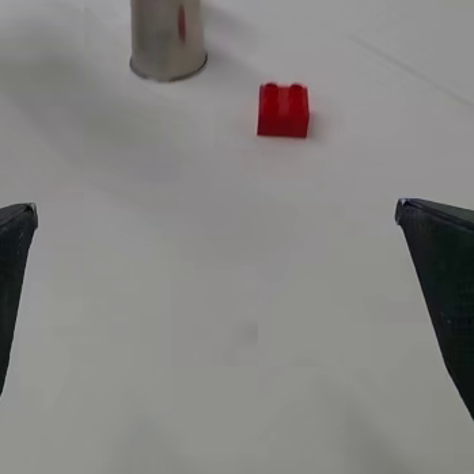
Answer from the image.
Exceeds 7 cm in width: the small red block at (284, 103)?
no
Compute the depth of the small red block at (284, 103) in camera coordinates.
The depth is 326 mm.
